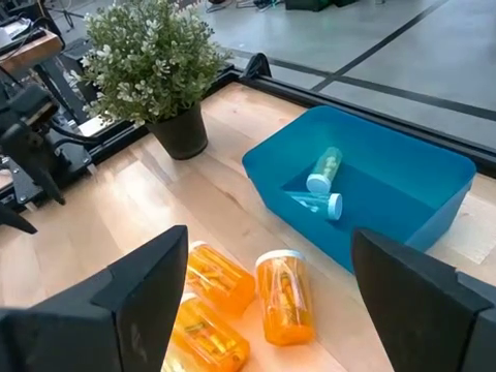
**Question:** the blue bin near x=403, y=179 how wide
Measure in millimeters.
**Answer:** The span of the blue bin near x=403, y=179 from edge to edge is 143 millimeters.

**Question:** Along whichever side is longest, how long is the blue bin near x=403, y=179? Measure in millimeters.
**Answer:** In real life, the blue bin near x=403, y=179 is about 203 millimeters long.

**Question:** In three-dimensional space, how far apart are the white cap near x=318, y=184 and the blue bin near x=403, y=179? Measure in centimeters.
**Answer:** Measured in 3D, the distance from the white cap near x=318, y=184 to the blue bin near x=403, y=179 is 8.8 centimeters.

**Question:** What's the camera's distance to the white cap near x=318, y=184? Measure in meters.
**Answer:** From where the picture was taken, the white cap near x=318, y=184 is about 0.372 meters away.

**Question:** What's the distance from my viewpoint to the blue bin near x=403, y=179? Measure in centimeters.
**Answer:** The estimated depth of the blue bin near x=403, y=179 from the camera is 34.8 centimeters.

